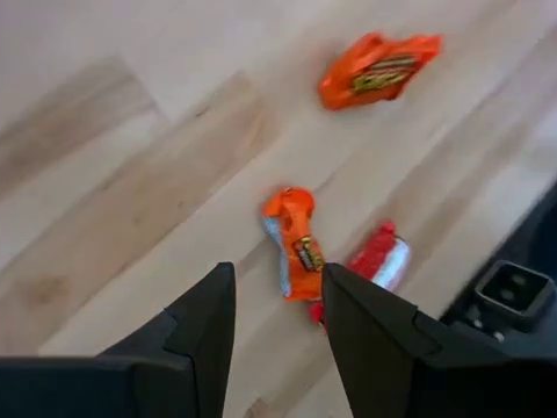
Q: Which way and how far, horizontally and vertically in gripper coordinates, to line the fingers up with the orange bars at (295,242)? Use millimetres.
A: Right: 18 mm and down: 34 mm.
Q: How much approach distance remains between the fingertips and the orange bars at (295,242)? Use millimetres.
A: About 100 mm.
